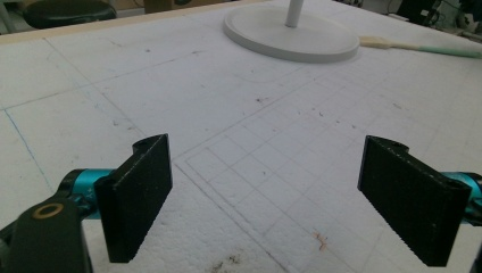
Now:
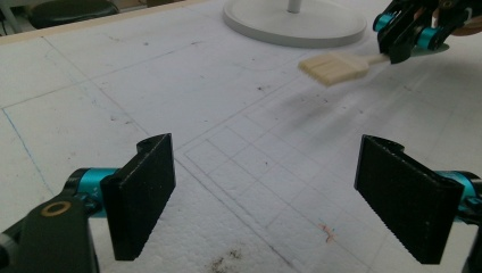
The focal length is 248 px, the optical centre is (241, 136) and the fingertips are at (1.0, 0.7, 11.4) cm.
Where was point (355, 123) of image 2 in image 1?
[348, 137]
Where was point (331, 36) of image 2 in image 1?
[326, 53]
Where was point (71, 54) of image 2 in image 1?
[73, 57]
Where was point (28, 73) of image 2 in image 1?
[31, 74]
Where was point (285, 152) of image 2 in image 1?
[282, 163]
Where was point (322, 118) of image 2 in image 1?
[317, 131]
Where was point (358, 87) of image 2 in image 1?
[351, 102]
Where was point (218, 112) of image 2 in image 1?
[218, 121]
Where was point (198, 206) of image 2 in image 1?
[198, 212]
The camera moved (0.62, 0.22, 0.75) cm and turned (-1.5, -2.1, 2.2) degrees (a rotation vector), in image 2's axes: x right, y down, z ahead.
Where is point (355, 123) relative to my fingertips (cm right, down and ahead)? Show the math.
Same point in image 1: (348, 137)
Lens distortion: small
Corrected for the turn = (348, 137) rotated by (1.5, 2.1, -2.2) degrees = (359, 126)
Disparity in x = 359 − 355 = 4 px, too small to triangulate
Estimated depth ≈ 19.5 cm
Right of the camera = (x − centre x) × depth ÷ focal length = (355 − 241) × 19.5 ÷ 248 = 9.0 cm
Down from the camera = (y − centre y) × depth ÷ focal length = (123 − 136) × 19.5 ÷ 248 = -1.0 cm
From the fingertips = (right, down, depth) − fingertips = (9.0, -1.0, 19.5) − (1.0, 0.7, 11.4) = (8.0, -1.7, 8.1) cm
Between the fingers? no
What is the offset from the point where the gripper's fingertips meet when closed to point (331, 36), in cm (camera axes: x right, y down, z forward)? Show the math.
Same point in image 1: (326, 53)
Lens distortion: small
Corrected for the turn = (326, 53) rotated by (1.5, 2.1, -2.2) degrees = (334, 41)
Disparity in y = 41 − 36 = 5 px, too small to triangulate
Estimated depth ≈ 29.8 cm
Right of the camera = (x − centre x) × depth ÷ focal length = (331 − 241) × 29.8 ÷ 248 = 10.8 cm
Down from the camera = (y − centre y) × depth ÷ focal length = (36 − 136) × 29.8 ÷ 248 = -12.0 cm
From the fingertips = (right, down, depth) − fingertips = (10.8, -12.0, 29.8) − (1.0, 0.7, 11.4) = (9.8, -12.7, 18.4) cm
Between the fingers? no
